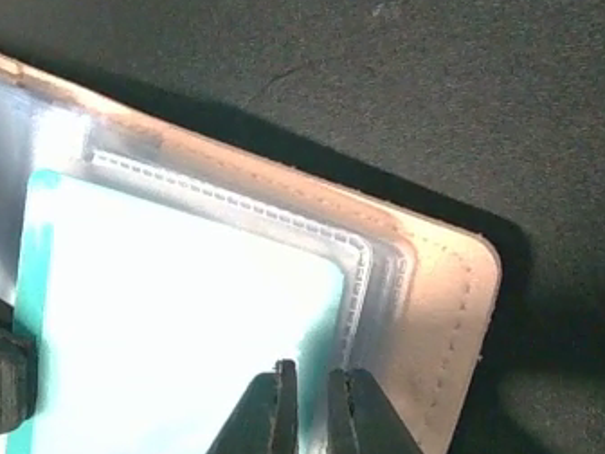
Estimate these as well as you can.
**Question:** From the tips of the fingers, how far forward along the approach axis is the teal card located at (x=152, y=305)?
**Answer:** 1.8 centimeters.

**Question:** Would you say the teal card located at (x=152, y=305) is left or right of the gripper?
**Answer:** Left.

